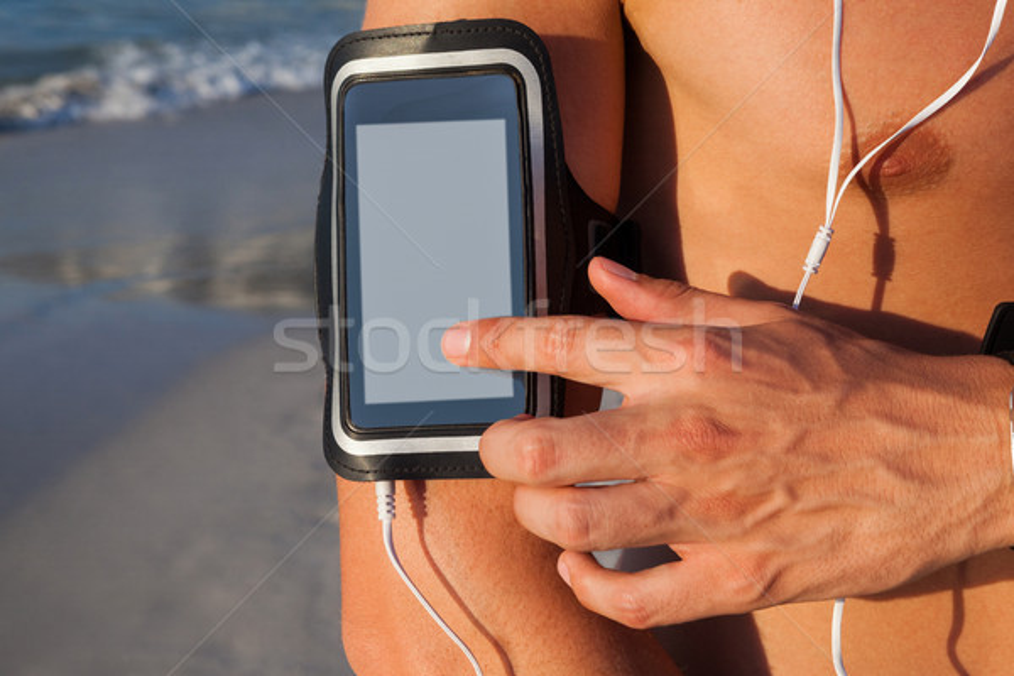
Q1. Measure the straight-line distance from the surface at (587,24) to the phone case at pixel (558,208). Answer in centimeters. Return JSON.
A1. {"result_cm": 6.7}

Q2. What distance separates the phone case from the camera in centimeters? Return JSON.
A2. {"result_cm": 43.9}

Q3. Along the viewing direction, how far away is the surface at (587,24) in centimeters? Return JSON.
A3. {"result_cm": 44.1}

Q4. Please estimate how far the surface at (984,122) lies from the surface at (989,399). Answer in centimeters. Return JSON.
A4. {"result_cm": 9.7}

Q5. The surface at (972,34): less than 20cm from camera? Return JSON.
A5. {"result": false}

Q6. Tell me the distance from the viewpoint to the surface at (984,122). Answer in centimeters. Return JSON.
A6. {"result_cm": 43.2}

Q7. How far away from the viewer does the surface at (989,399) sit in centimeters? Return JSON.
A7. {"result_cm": 42.4}

